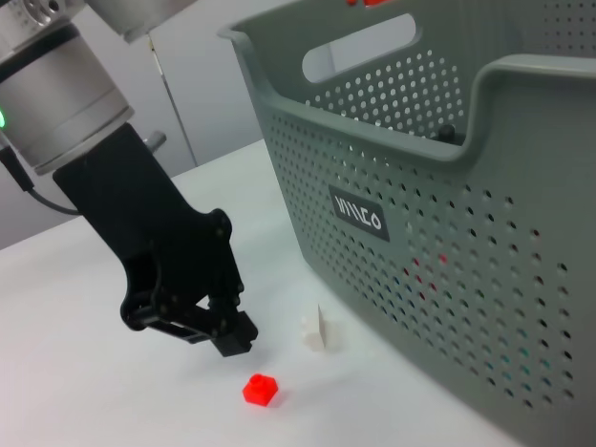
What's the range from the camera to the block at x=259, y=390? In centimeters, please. 35.0 centimeters from the camera.
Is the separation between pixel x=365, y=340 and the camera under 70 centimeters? yes
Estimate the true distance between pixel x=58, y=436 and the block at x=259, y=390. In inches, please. I get 5.4 inches.
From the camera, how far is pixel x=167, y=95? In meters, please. Close to 0.783 meters.
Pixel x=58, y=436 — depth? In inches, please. Its depth is about 14.8 inches.
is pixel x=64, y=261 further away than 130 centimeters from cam no
